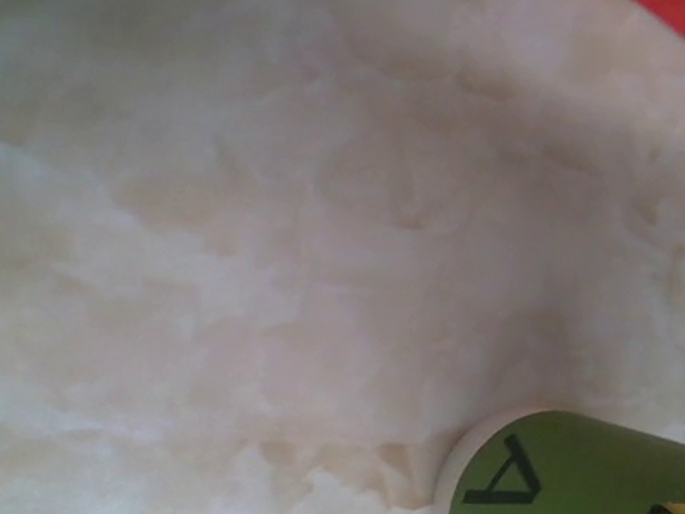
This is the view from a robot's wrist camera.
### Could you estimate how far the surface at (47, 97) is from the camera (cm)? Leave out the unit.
16.2

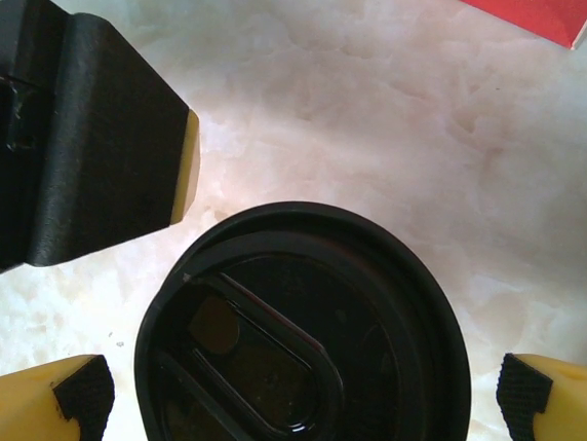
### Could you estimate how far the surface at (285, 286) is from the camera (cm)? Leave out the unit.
9.7

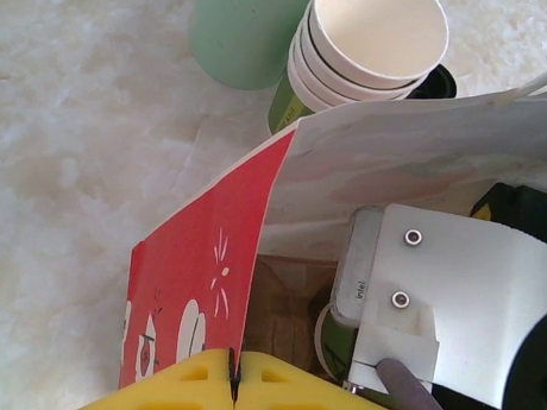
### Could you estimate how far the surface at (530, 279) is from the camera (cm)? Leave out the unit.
14.3

